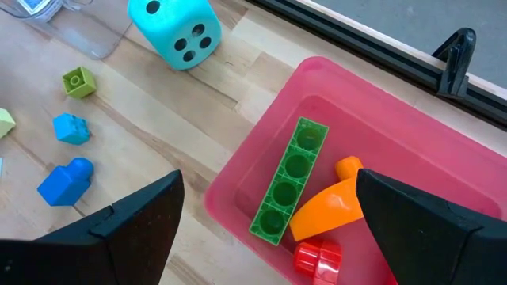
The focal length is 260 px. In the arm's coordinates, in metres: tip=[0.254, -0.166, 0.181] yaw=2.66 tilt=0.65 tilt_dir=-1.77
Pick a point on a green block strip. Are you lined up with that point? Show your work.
Green block strip: pixel (288, 186)
Spot straight below the gripper: (294, 199)
Gap right in the image ≈ -0.006 m
Gap up in the image ≈ 0.013 m
Image right, in the arm's axes = (cos(yaw), sin(yaw)) = (cos(2.66), sin(2.66)) = (-0.886, 0.463)
Image up, in the arm's axes = (-sin(yaw), cos(yaw)) = (-0.463, -0.886)
Move = gap right × image right + gap up × image up = -0.006 × (-0.886, 0.463) + 0.013 × (-0.463, -0.886) = (-0.001, -0.014) m
New position = tip + move = (0.254, -0.166) + (-0.001, -0.014) = (0.253, -0.180) m
Length of the move = √((-0.001)² + (-0.014)²) = 0.014 m
Lined up (within 0.02 m)? 0.014 < 0.02, so yes
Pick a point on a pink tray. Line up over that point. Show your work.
Pink tray: pixel (262, 142)
Spot straight below the gripper: (294, 199)
Gap right in the image ≈ -0.037 m
Gap up in the image ≈ 0.067 m
Image right, in the arm's axes = (cos(yaw), sin(yaw)) = (cos(2.66), sin(2.66)) = (-0.886, 0.463)
Image up, in the arm's axes = (-sin(yaw), cos(yaw)) = (-0.463, -0.886)
Move = gap right × image right + gap up × image up = -0.037 × (-0.886, 0.463) + 0.067 × (-0.463, -0.886) = (0.002, -0.076) m
New position = tip + move = (0.254, -0.166) + (0.002, -0.076) = (0.256, -0.242) m
Length of the move = √(0.002² + (-0.076)²) = 0.076 m
Lined up before the move (within 0.02 m)? 0.076 ≥ 0.02, so no
